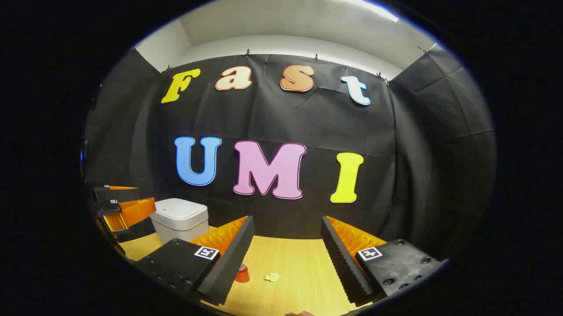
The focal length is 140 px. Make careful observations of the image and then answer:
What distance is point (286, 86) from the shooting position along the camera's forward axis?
26.79 inches

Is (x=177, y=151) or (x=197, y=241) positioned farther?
(x=177, y=151)

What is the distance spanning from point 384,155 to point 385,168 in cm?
8.5

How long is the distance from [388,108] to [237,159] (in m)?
1.007

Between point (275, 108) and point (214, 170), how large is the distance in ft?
1.610

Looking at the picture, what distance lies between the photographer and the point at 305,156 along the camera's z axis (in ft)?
2.206

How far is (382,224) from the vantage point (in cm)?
67.8

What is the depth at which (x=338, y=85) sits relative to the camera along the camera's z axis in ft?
2.220

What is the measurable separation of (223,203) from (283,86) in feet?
2.669

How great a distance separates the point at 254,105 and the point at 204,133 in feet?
1.066

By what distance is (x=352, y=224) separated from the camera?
68.7cm

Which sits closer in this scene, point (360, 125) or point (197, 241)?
point (197, 241)

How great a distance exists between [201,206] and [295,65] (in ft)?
3.312

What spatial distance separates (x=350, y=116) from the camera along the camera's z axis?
2.198 ft

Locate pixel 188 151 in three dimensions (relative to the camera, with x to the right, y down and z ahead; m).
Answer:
(-0.542, -0.073, 0.661)

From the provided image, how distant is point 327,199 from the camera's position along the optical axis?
68.3cm

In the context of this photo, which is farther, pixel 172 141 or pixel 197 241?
pixel 172 141

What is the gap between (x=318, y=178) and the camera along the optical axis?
67.6 cm

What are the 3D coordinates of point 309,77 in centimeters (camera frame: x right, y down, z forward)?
(15.0, -58.1, 68.0)

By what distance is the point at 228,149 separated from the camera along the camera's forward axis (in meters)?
0.681

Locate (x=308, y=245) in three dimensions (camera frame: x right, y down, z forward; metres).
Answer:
(0.134, 0.529, 0.651)
